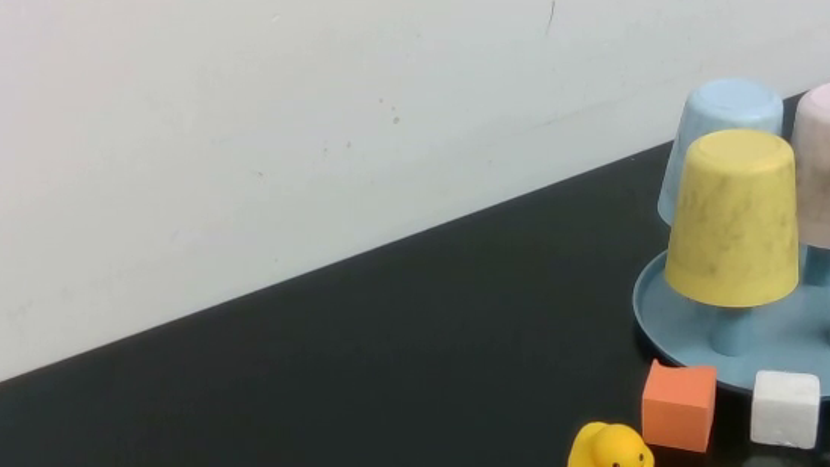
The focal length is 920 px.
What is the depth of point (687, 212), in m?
0.57
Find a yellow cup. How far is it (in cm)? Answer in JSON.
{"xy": [733, 247], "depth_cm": 55.9}
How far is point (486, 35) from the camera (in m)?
0.74
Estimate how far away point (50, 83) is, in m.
0.59
